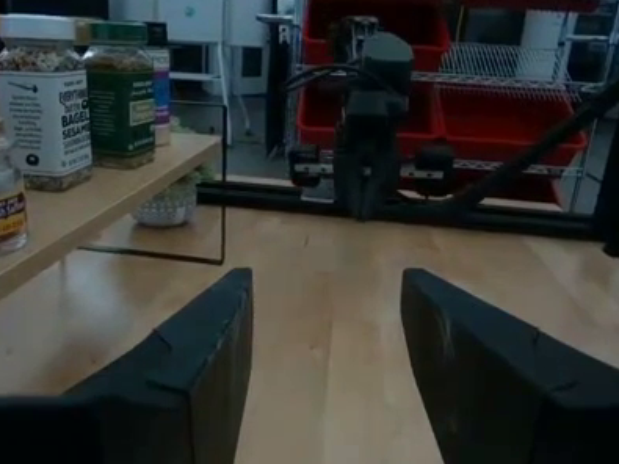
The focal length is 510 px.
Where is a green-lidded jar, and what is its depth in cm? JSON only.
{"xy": [118, 60], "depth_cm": 35.4}
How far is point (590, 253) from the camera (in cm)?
66.5
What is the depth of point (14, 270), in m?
0.22
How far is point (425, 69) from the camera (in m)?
2.01
